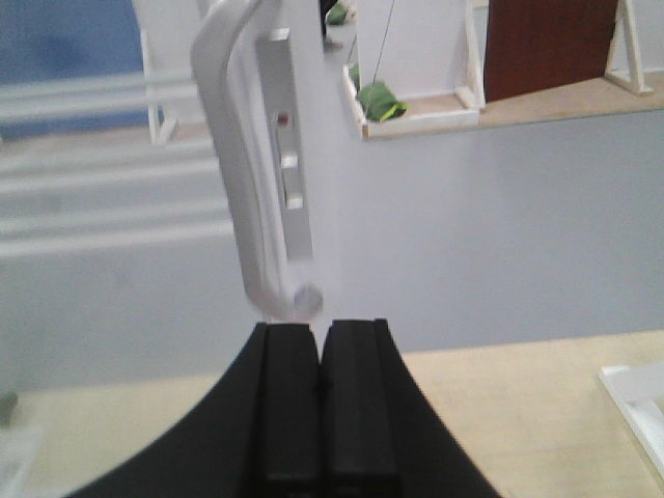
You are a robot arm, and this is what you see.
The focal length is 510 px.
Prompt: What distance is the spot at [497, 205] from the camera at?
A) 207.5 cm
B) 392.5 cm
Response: A

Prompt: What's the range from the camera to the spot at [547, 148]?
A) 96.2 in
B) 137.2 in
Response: A

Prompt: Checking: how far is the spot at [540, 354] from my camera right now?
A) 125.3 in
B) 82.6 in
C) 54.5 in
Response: C

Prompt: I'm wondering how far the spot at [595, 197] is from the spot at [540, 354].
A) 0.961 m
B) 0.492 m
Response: A

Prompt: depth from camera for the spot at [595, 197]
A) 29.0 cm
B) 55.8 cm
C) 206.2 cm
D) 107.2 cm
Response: C

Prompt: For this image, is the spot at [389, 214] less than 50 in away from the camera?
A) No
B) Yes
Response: A

